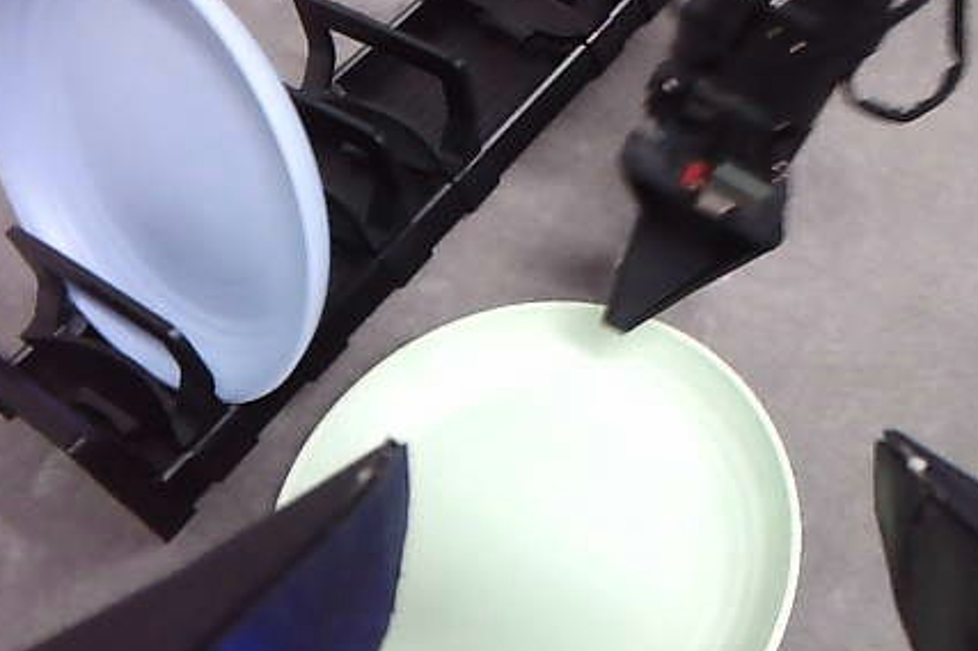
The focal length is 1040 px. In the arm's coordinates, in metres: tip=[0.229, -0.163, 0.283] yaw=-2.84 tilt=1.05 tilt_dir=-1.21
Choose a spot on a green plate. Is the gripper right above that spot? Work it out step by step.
Green plate: at (582, 560)
Spot straight below the gripper: below the picture
Offset right in the picture ≈ -0.053 m
Offset up in the picture ≈ 0.103 m
Picture right, in the arm's axes = (cos(yaw), sin(yaw)) = (cos(-2.84), sin(-2.84)) = (-0.955, -0.297)
Picture up, in the arm's axes = (-sin(yaw), cos(yaw)) = (0.297, -0.955)
Move = offset right × picture right + offset up × picture up = -0.053 × (-0.955, -0.297) + 0.103 × (0.297, -0.955) = (0.081, -0.083) m
Target = tip + move = (0.229, -0.163) + (0.081, -0.083) = (0.310, -0.246) m
Distance to move = √(0.081² + (-0.083)²) = 0.116 m
Lined up (within 0.02 m)? 0.116 ≥ 0.02, so no
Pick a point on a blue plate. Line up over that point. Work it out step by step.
Blue plate: at (147, 147)
Spot straight below the gripper: below the picture
Offset right in the picture ≈ -0.223 m
Offset up in the picture ≈ 0.249 m
Picture right, in the arm's axes = (cos(yaw), sin(yaw)) = (cos(-2.84), sin(-2.84)) = (-0.955, -0.297)
Picture up, in the arm's axes = (-sin(yaw), cos(yaw)) = (0.297, -0.955)
Move = offset right × picture right + offset up × picture up = -0.223 × (-0.955, -0.297) + 0.249 × (0.297, -0.955) = (0.287, -0.172) m
Target = tip + move = (0.229, -0.163) + (0.287, -0.172) = (0.516, -0.335) m
Distance to move = √(0.287² + (-0.172)²) = 0.335 m
Lined up to begin with (within 0.02 m)? 0.335 ≥ 0.02, so no
